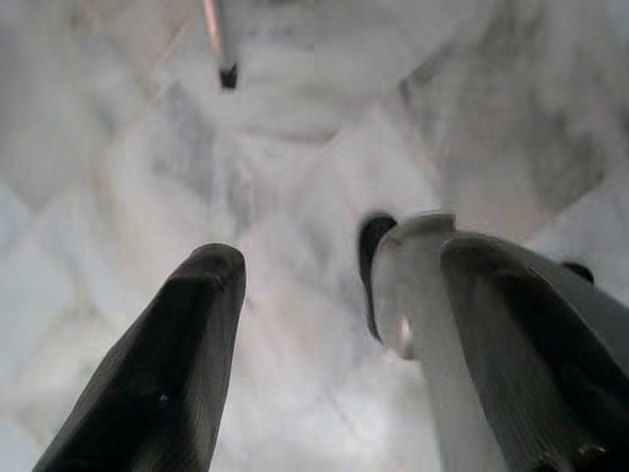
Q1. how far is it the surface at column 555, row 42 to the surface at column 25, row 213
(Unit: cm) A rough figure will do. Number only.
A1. 90

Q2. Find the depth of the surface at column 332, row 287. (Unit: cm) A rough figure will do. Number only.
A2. 64

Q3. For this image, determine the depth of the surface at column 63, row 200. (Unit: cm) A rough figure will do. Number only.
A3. 67

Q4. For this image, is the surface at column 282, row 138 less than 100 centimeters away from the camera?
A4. Yep

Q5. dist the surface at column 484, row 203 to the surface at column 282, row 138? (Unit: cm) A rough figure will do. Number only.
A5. 33

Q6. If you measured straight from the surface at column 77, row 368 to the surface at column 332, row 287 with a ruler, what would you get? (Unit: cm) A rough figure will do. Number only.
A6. 46

